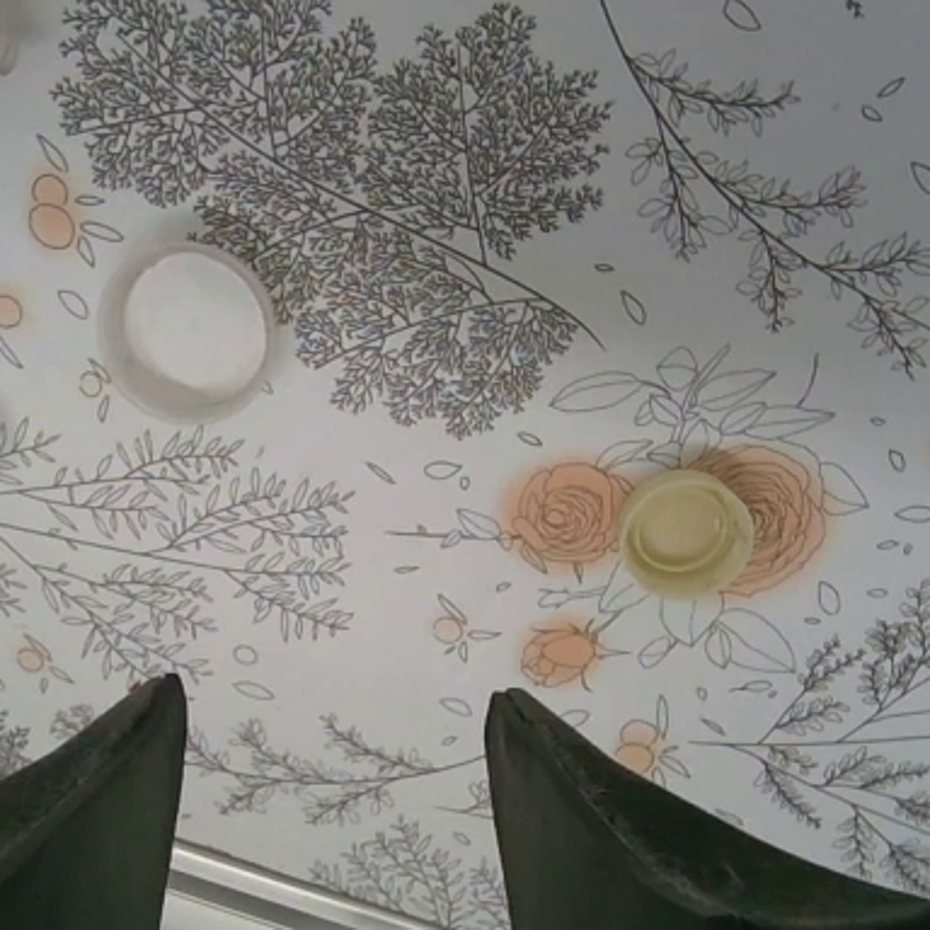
If the robot exchanged the positions of the pale-yellow round cap at (684, 524) and the white round plastic screw cap at (190, 323), would the white round plastic screw cap at (190, 323) appear on the left or right of the pale-yellow round cap at (684, 524)?
=> right
With y pointing up, when moving the mouse from the pale-yellow round cap at (684, 524) to the white round plastic screw cap at (190, 323), is the vertical offset negative or positive?
=> positive
Which sits closer to the frame's left border: the pale-yellow round cap at (684, 524) or the white round plastic screw cap at (190, 323)?
=> the white round plastic screw cap
